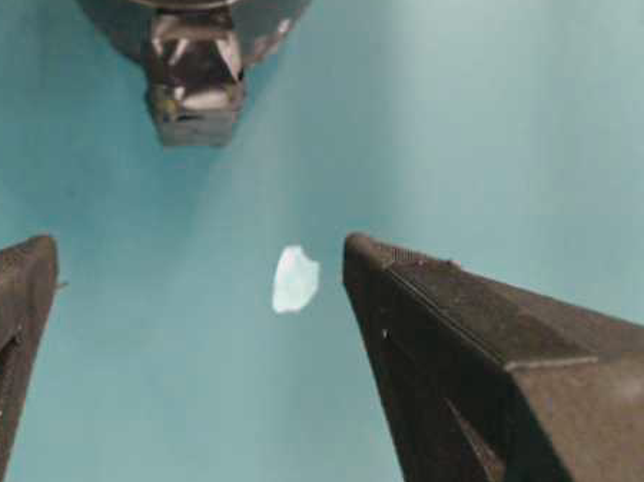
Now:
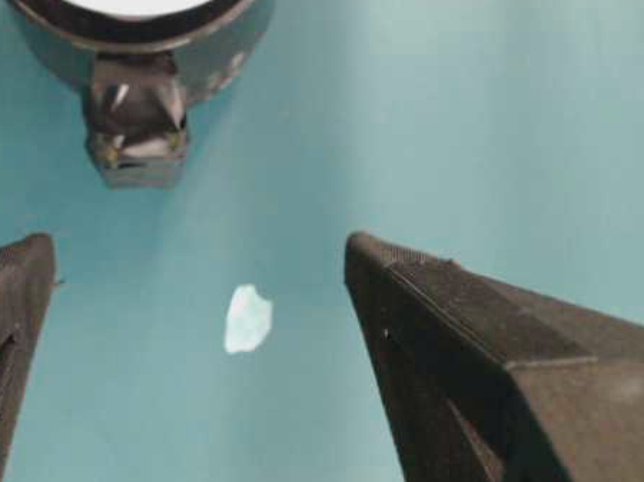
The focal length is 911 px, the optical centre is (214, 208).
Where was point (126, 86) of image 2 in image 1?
[185, 40]
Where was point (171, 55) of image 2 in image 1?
[227, 10]
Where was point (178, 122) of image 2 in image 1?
[236, 74]
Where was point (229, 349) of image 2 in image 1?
[277, 307]
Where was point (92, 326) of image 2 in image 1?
[143, 285]
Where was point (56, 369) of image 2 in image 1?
[108, 327]
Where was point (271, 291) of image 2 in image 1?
[317, 253]
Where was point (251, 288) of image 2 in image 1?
[298, 248]
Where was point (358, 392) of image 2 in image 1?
hidden
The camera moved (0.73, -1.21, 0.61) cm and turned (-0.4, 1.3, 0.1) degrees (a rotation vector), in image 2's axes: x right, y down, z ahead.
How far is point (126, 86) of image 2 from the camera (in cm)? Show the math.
Same point in image 1: (185, 40)
Lens distortion: small
Without the rotation = (185, 40) rotated by (0.4, -1.3, -0.1) degrees = (164, 33)
Parallax in y = 33 − 86 = -53 px
Pixels from centre = 33 − 208 = -175 px
Depth = (focal length × move down − pixels from centre × move ahead) ÷ parallax = (911 × (-1.21) − (-175) × 0.61) ÷ (-53) = (-1102.31 − (-106.75)) ÷ (-53) = -995.56 ÷ (-53) = 18.8 cm
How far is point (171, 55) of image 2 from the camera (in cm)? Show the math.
Same point in image 1: (227, 10)
Lens distortion: small
Without the rotation = (227, 10) rotated by (0.4, -1.3, -0.1) degrees = (206, 3)
Parallax in y = 3 − 55 = -52 px
Pixels from centre = 3 − 208 = -205 px
Depth = (focal length × move down − pixels from centre × move ahead) ÷ parallax = (911 × (-1.21) − (-205) × 0.61) ÷ (-52) = (-1102.31 − (-125.05)) ÷ (-52) = -977.26 ÷ (-52) = 18.8 cm
